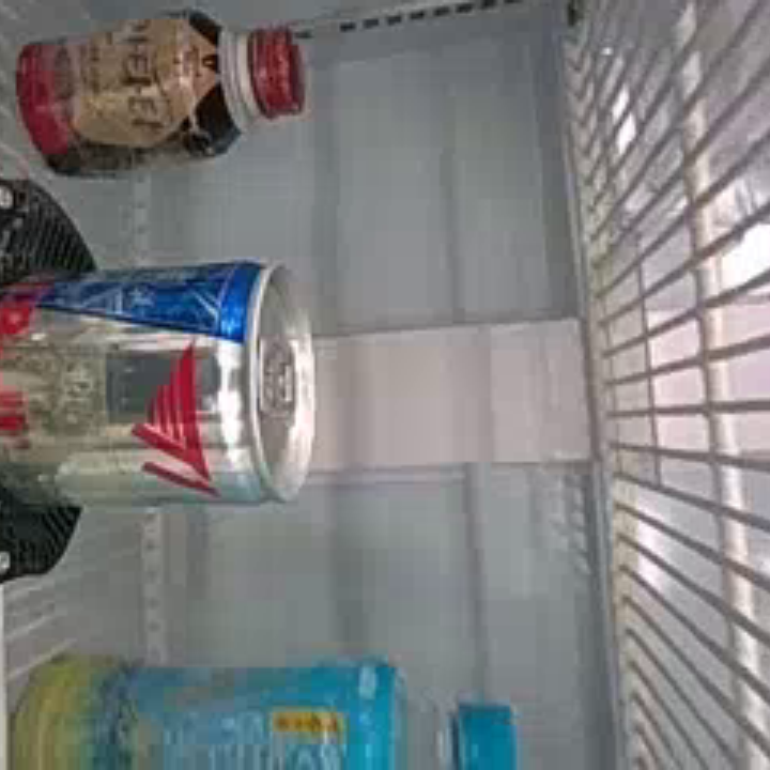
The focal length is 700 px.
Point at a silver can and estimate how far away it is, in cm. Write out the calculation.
Pixel: (120, 383)
Edge pixels: (120, 274), (120, 502)
Apparent size = 502 - 274 = 228 px
Real size ≈ 4.6 cm
Distance from the camera = focal length * real size / apparent size = 700 * 4.6 / 228 = 14.1 cm
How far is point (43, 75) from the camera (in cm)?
31.3
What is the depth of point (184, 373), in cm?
13.0
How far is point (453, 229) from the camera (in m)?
0.44
